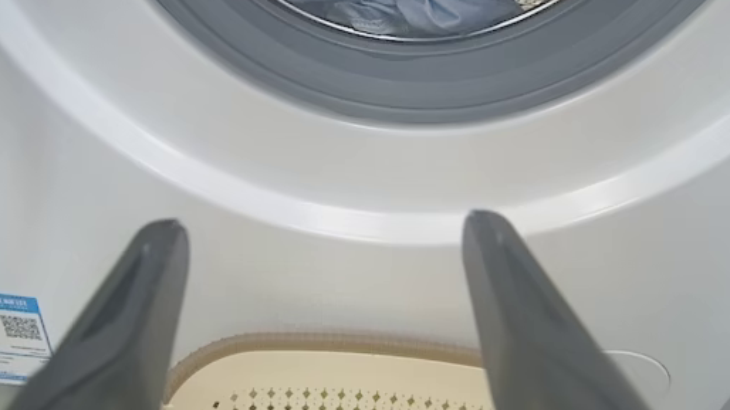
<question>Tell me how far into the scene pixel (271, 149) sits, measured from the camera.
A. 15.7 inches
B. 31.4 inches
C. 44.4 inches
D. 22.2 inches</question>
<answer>A. 15.7 inches</answer>
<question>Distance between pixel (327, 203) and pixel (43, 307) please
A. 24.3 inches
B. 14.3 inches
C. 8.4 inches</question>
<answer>C. 8.4 inches</answer>
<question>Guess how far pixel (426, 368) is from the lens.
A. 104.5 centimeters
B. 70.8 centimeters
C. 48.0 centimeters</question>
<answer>C. 48.0 centimeters</answer>
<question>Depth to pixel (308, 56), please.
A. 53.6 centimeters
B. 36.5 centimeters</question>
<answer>B. 36.5 centimeters</answer>
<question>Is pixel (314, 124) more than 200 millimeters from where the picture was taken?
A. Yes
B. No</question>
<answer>A. Yes</answer>
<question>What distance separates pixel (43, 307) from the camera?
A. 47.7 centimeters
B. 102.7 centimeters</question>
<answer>A. 47.7 centimeters</answer>
